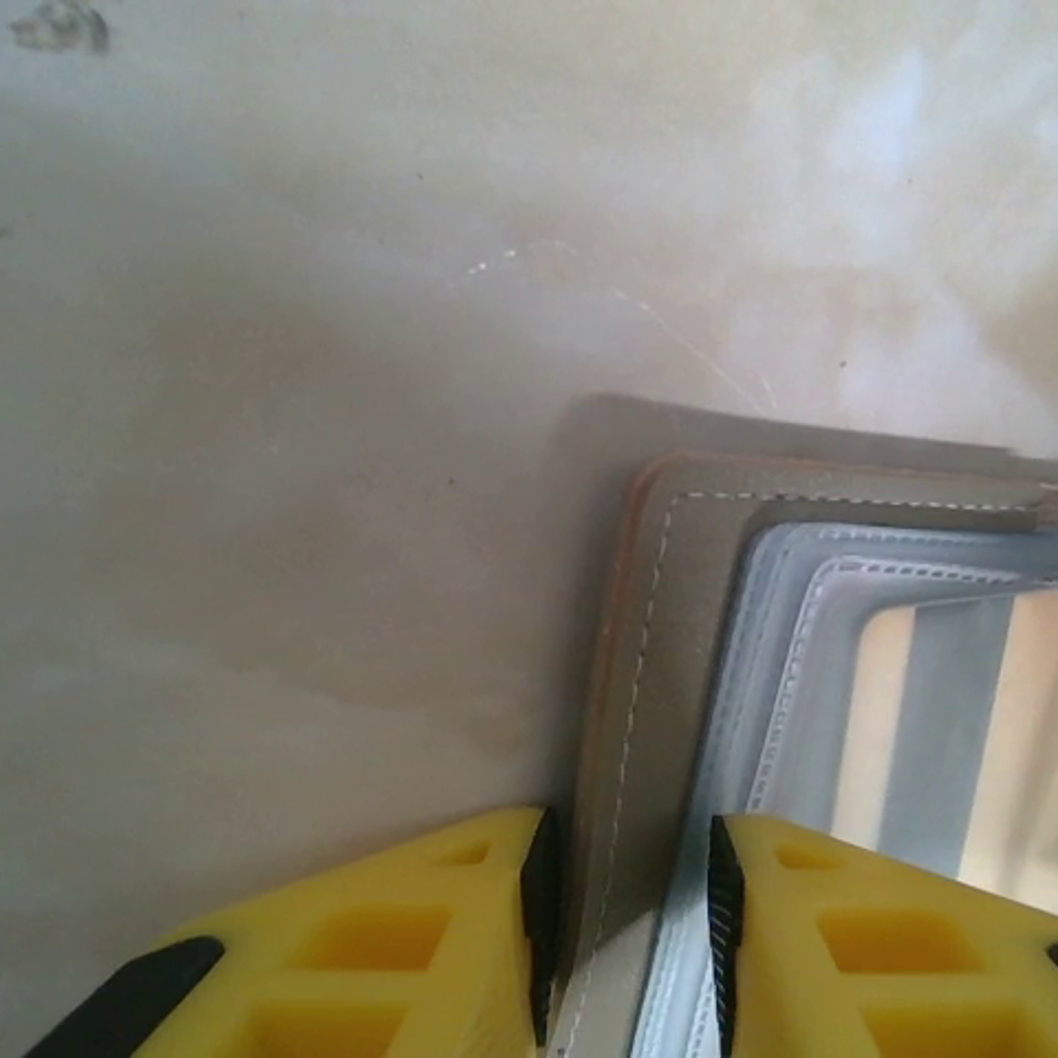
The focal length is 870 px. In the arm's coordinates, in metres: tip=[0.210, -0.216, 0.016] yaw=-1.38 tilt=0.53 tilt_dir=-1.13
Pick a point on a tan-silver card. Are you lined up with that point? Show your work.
Tan-silver card: at (1041, 730)
Spot straight below the gripper: (636, 852)
Error right in the picture ≈ 0.055 m
Error up in the picture ≈ 0.003 m
Picture right, in the arm's axes = (cos(yaw), sin(yaw)) = (cos(-1.38), sin(-1.38)) = (0.190, -0.982)
Picture up, in the arm's axes = (-sin(yaw), cos(yaw)) = (0.982, 0.190)
Move = error right · picture right + error up · picture up = 0.055 · (0.190, -0.982) + 0.003 · (0.982, 0.190) = (0.013, -0.053) m
New position = tip + move = (0.210, -0.216) + (0.013, -0.053) = (0.223, -0.269) m
Distance to move = √(0.013² + (-0.053)²) = 0.055 m
Lined up (within 0.02 m)? 0.055 ≥ 0.02, so no
